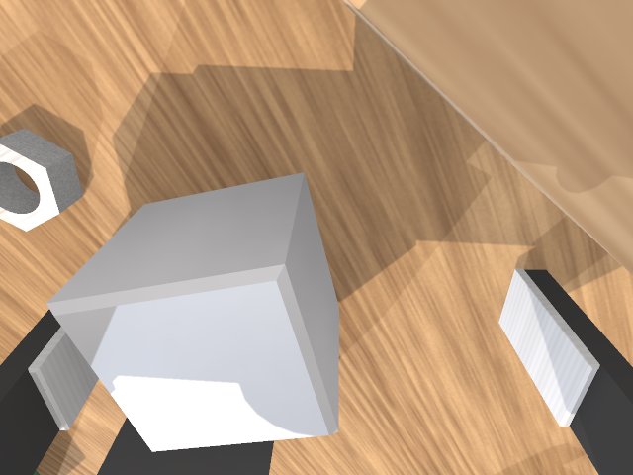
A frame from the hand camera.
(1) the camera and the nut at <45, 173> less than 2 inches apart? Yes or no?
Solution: No.
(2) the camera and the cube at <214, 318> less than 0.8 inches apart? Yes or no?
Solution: No.
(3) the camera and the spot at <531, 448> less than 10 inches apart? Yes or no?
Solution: Yes.
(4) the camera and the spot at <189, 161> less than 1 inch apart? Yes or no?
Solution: No.
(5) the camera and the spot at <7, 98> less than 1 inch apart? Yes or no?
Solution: No.
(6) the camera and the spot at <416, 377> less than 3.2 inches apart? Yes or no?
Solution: No.
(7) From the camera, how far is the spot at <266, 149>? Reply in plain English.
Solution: Estimated at 3.0 inches.
